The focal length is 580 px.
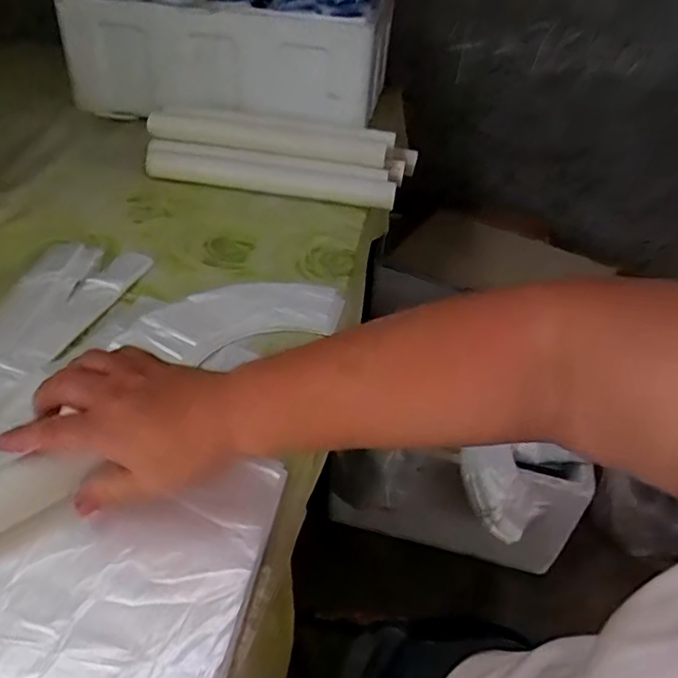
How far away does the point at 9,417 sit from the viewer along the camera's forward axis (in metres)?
0.472

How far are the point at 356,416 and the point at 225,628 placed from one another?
0.493 ft

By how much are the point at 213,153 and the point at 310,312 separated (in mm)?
374

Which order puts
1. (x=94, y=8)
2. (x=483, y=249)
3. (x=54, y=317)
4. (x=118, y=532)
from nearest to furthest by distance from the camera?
(x=118, y=532)
(x=54, y=317)
(x=94, y=8)
(x=483, y=249)

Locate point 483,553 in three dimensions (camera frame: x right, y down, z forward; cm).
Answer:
(27.8, 41.4, 112.1)

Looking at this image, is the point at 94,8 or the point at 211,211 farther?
the point at 94,8

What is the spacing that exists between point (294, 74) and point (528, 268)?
2.843ft

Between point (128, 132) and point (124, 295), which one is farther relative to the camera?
point (128, 132)

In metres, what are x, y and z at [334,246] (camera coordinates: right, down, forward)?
(-0.006, -0.122, 0.768)

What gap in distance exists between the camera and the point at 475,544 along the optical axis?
1.106 meters

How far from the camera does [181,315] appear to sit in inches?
23.08

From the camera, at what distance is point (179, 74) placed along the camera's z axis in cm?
98.7

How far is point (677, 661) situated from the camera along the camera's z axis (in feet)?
0.677

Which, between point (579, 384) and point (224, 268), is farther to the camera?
point (224, 268)

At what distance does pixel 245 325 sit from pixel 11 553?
0.951ft

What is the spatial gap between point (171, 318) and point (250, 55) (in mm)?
569

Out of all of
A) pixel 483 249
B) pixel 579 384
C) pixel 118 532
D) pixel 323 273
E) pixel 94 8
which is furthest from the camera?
pixel 483 249

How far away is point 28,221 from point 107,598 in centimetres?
55.1

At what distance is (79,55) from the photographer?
0.956 metres

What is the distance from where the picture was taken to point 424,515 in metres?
1.089

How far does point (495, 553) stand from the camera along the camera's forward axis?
110.8cm

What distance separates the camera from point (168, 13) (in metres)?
0.881

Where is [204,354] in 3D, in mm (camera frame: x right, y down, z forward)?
(-132, 15, 568)
